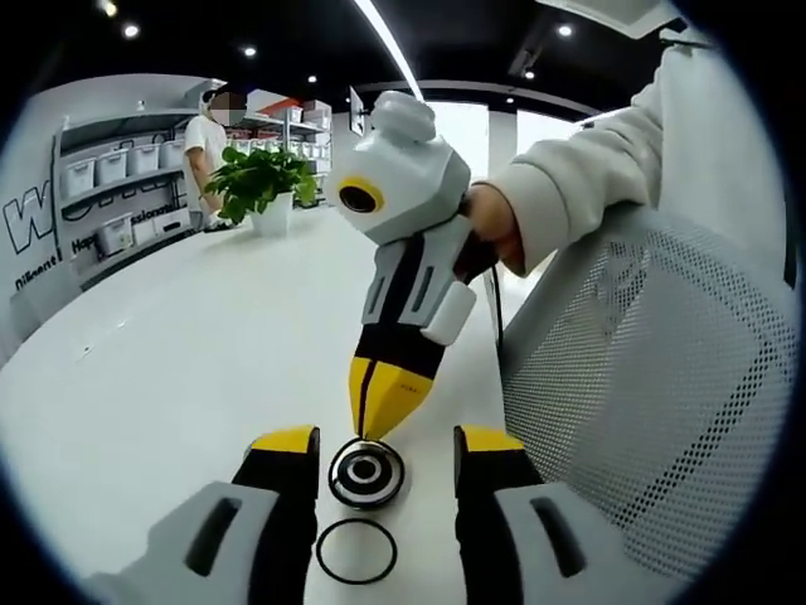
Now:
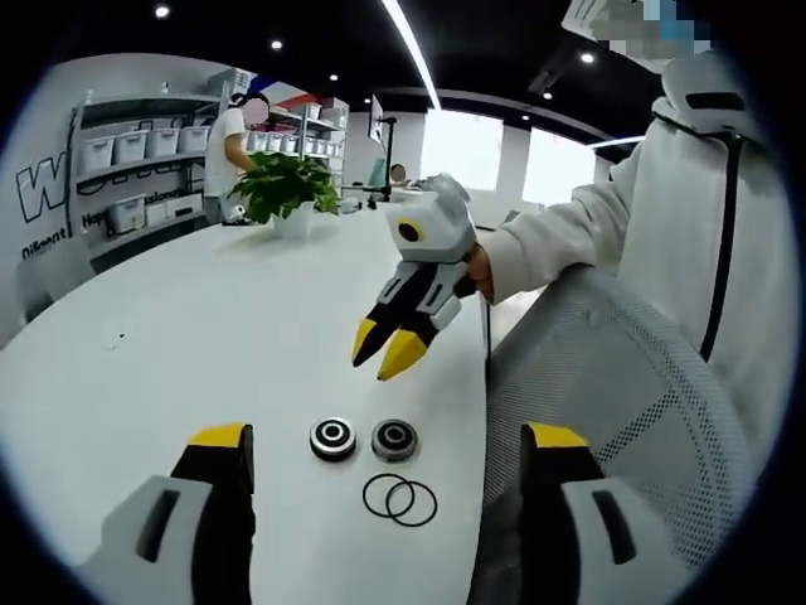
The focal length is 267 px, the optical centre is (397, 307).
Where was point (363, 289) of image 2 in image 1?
[342, 274]
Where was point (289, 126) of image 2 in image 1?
[271, 132]
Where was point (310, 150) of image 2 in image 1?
[295, 154]
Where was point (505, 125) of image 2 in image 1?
[490, 110]
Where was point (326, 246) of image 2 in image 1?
[307, 237]
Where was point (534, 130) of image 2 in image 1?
[520, 113]
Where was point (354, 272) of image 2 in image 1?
[333, 258]
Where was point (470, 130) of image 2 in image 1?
[455, 119]
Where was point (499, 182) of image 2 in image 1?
[490, 169]
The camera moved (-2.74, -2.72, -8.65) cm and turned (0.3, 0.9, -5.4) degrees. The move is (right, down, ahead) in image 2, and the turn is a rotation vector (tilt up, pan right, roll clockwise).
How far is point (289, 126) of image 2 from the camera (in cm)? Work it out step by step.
Match in image 1: (271, 132)
Lens distortion: too large to triangulate
Depth ≈ 287.4 cm
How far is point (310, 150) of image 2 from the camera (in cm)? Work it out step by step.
Match in image 1: (295, 154)
Lens distortion: too large to triangulate
Depth ≈ 317.7 cm
